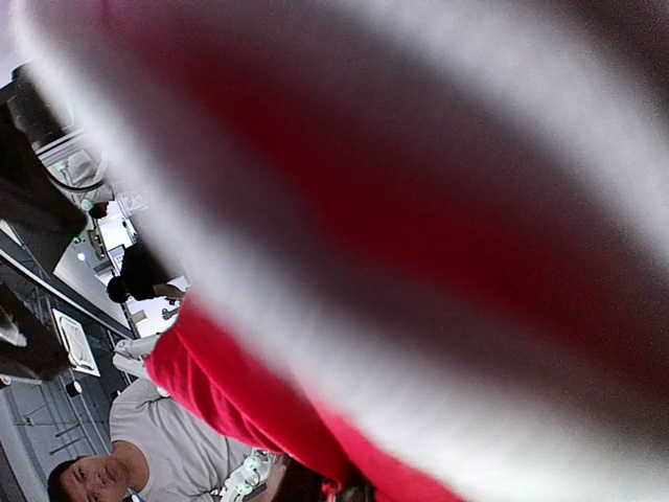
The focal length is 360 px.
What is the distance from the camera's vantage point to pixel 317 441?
6.6cm

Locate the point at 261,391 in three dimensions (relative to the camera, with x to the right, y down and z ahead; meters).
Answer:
(-0.016, 0.030, 0.069)

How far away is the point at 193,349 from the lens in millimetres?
71

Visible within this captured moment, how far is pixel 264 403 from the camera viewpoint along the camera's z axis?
6.8 centimetres

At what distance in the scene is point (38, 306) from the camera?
2.495 m

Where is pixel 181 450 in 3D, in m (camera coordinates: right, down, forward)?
(-0.454, 0.578, 0.840)

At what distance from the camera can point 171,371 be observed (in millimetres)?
76

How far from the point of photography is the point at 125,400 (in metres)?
0.886

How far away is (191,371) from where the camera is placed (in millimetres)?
74

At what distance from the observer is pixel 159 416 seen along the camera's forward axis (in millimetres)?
886

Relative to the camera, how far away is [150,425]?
2.793 feet

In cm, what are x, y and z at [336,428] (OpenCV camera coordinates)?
(-0.1, 3.4, 6.2)
